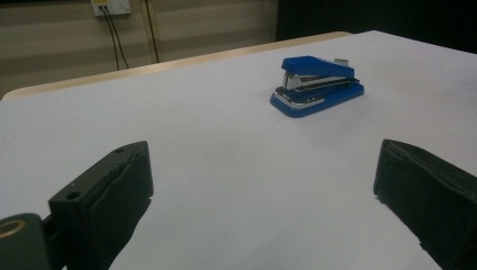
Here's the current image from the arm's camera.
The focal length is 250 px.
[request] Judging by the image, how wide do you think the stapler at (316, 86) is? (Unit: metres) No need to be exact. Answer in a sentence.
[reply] I'd say 0.07 meters.
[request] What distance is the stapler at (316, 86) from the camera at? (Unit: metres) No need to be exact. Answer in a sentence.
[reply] Its depth is about 0.31 meters.
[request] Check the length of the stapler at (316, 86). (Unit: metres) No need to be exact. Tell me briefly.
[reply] Looks like 0.11 meters.
